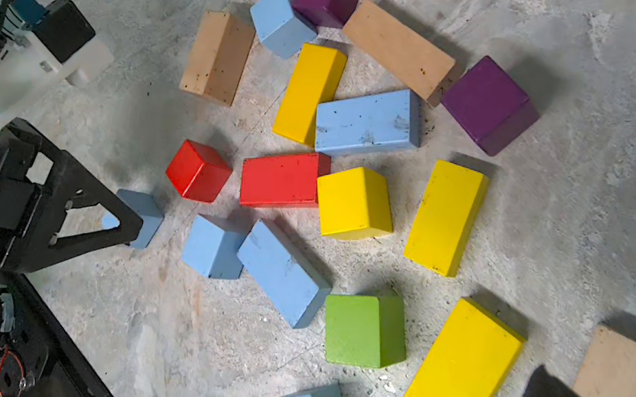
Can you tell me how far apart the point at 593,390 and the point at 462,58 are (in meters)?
0.155

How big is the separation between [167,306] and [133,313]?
1.43 inches

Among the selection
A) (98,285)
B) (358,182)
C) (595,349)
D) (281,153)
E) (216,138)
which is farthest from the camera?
(98,285)

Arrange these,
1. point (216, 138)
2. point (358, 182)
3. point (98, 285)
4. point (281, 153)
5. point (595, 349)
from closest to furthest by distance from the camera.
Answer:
point (595, 349) → point (358, 182) → point (281, 153) → point (216, 138) → point (98, 285)

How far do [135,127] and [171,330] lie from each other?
166 millimetres

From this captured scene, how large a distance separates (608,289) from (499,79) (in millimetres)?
95

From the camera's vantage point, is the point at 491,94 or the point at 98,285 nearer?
the point at 491,94

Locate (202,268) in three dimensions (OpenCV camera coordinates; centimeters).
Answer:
(-7.2, 3.9, 29.1)

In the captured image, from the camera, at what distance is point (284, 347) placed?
11.32 inches

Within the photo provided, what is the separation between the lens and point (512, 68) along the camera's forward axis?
0.799 ft

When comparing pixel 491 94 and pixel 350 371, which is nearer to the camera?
pixel 491 94

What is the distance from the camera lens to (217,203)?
33.2 centimetres

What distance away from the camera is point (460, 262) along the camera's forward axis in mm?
244

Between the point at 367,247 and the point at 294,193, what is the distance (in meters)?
0.052

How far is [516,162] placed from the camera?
0.236 meters

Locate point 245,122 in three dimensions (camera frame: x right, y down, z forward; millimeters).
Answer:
(-53, -53, 331)

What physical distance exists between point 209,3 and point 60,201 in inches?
7.78

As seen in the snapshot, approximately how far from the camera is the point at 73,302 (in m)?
0.395

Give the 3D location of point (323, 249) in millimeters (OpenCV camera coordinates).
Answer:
(3, 27, 285)

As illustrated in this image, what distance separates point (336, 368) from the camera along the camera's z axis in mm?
269

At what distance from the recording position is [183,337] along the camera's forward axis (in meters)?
0.327

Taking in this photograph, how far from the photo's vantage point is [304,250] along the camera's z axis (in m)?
0.291

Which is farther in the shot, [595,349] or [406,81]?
[406,81]
